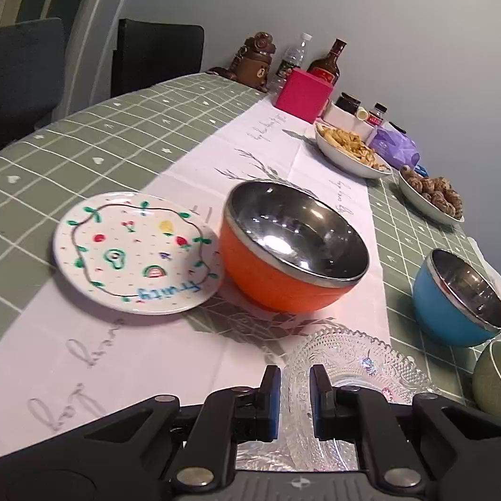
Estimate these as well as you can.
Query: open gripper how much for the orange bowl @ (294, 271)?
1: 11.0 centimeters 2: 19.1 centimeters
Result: 1
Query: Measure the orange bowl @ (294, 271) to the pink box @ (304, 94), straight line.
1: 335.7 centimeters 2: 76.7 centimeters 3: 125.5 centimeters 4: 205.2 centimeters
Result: 2
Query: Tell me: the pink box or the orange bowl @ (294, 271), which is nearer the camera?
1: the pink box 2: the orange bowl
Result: 2
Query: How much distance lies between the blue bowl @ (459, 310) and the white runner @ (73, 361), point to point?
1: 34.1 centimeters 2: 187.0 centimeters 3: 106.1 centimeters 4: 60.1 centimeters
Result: 1
